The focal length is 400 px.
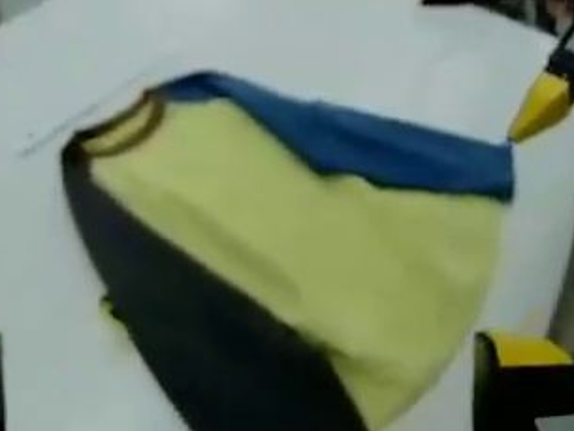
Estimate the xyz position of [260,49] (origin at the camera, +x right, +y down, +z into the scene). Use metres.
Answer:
(-0.035, -0.239, 0.545)

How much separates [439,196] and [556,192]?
0.490 ft

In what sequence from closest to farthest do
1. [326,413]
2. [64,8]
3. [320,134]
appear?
[326,413] < [320,134] < [64,8]

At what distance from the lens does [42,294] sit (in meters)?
0.310

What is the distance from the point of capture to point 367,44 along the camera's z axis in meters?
0.548

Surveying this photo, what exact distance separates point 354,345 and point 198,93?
0.349 metres

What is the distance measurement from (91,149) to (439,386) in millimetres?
420

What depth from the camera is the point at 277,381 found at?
0.252m

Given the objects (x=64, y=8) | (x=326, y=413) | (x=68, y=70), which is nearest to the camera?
(x=326, y=413)

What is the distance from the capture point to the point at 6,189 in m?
0.389

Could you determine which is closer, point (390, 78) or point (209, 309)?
point (209, 309)

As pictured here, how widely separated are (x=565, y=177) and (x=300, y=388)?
36.7 centimetres

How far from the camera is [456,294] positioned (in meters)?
0.305

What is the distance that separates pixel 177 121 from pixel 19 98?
30.6 centimetres

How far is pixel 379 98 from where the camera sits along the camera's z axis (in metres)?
0.466

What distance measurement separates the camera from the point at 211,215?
359 mm

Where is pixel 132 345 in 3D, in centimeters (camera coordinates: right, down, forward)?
(-11.7, 10.5, 28.6)

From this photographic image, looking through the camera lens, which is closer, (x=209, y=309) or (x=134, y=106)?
(x=209, y=309)

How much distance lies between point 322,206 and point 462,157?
6.56 inches

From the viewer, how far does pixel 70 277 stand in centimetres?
32.3

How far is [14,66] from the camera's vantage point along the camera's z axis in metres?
0.572

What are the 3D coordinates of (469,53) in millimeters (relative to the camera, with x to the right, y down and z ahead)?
(288, -235, 531)

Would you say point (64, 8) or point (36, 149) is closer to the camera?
point (36, 149)
